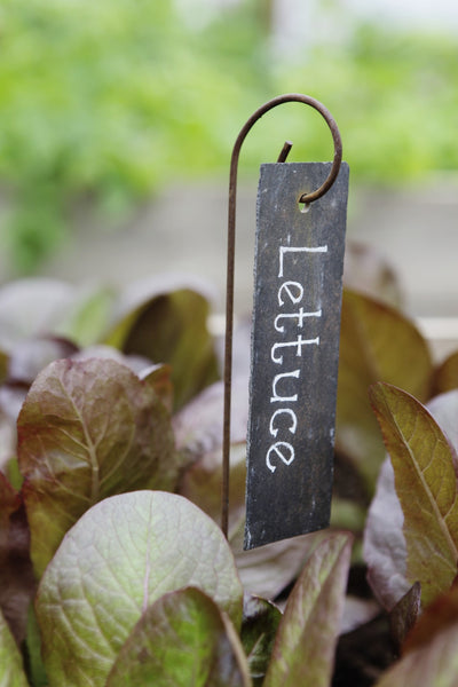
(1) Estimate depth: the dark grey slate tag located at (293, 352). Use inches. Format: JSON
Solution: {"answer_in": 17.5}
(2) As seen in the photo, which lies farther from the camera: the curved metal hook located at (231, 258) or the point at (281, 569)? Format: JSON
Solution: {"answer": "point at (281, 569)"}
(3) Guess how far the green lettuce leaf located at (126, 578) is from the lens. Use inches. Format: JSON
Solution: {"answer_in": 16.1}
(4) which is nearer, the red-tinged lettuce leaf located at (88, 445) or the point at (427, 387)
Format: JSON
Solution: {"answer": "red-tinged lettuce leaf located at (88, 445)"}
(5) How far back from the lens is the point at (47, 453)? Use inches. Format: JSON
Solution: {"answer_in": 17.8}
